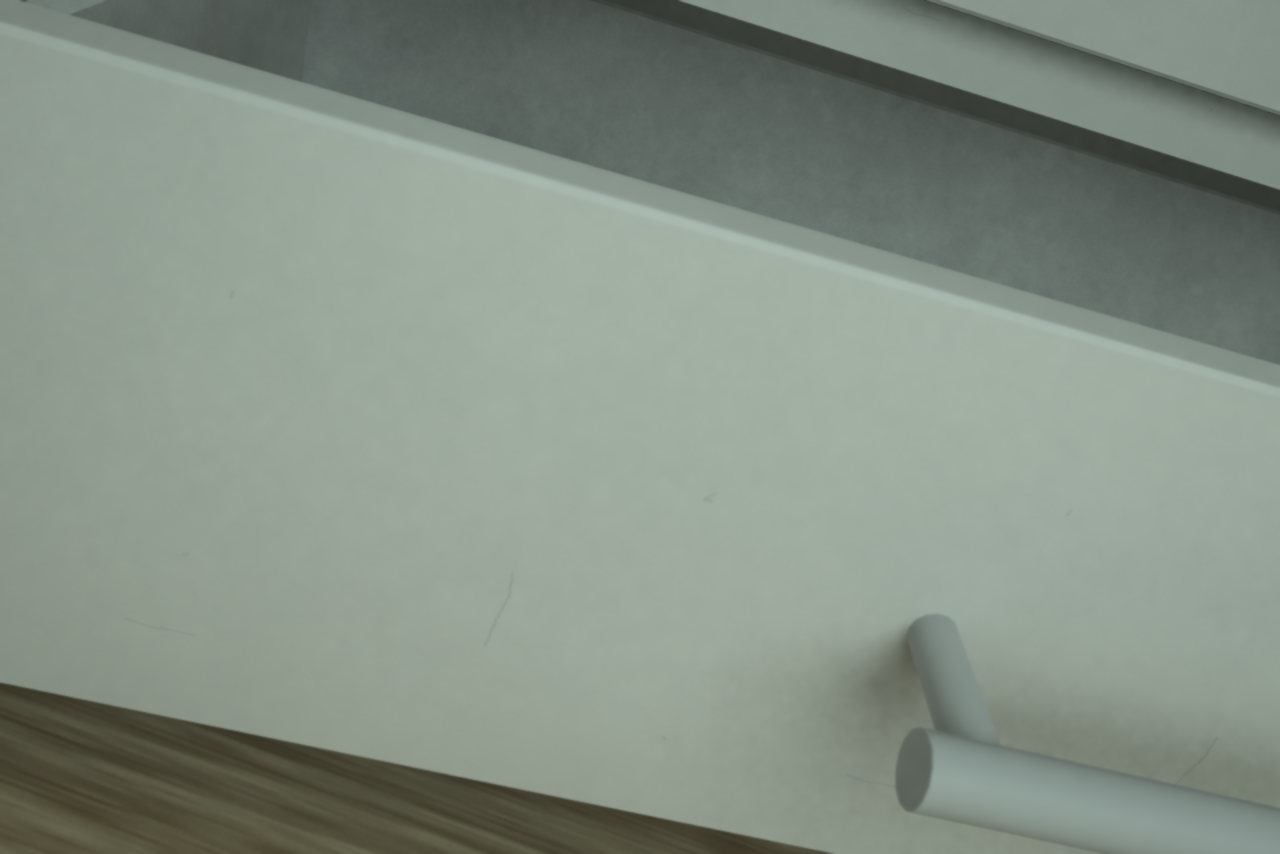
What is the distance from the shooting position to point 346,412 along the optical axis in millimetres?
150

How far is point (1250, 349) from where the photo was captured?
1.400 feet

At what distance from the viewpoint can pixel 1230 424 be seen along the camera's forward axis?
15.0 centimetres

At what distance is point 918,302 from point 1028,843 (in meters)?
0.112

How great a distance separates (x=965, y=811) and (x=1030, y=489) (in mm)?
46

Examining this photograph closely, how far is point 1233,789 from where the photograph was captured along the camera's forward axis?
0.187m

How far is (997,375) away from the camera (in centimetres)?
14.6

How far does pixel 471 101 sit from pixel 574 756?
10.41 inches

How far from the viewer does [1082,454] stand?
153 mm

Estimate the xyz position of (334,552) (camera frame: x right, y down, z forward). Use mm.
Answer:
(-46, 19, 163)

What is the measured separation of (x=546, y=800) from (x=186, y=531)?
3.63 inches

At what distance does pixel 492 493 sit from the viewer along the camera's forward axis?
15.7 cm

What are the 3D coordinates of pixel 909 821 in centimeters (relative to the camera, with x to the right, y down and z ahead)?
(4.8, 7.0, 19.2)

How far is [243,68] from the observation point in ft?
0.446

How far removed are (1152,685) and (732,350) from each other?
0.093 m

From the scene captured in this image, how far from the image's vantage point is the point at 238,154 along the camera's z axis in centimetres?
13.2

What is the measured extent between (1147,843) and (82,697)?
0.164 metres

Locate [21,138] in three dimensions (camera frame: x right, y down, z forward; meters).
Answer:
(-0.075, -0.035, 0.131)
